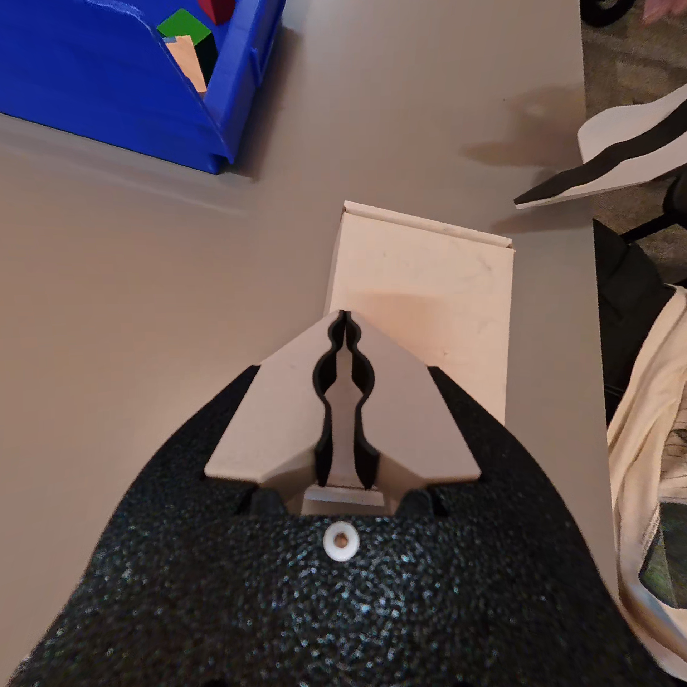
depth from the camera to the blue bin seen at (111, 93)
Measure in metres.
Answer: 0.149 metres from the camera.
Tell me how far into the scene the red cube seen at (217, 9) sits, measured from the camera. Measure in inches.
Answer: I'd say 8.4 inches.
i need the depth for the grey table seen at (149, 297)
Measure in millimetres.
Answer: Its depth is about 191 millimetres.
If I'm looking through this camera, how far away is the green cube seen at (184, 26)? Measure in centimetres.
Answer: The camera is 19.0 centimetres from the green cube seen at (184, 26).
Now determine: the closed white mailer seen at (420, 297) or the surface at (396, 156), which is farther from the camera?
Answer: The surface at (396, 156), it's more distant.
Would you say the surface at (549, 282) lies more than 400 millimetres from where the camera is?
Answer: nope
